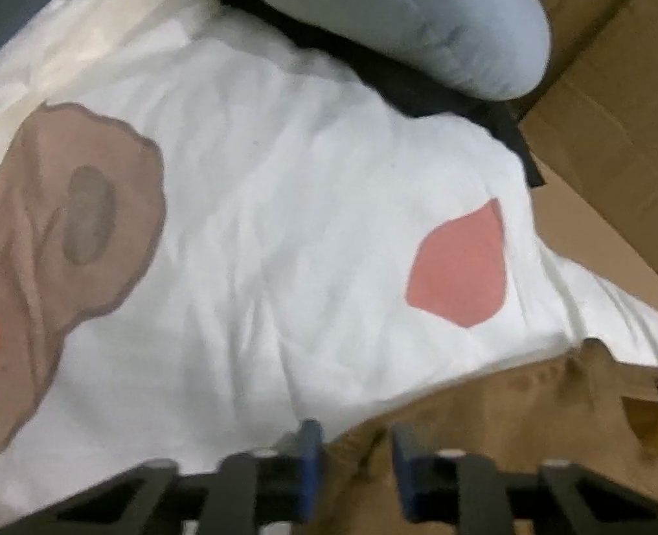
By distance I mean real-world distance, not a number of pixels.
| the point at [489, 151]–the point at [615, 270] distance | 24.4 cm |
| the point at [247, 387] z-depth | 16.8 cm |
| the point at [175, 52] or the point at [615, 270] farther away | the point at [615, 270] |
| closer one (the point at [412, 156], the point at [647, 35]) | the point at [412, 156] |
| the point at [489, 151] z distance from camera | 23.9 cm |
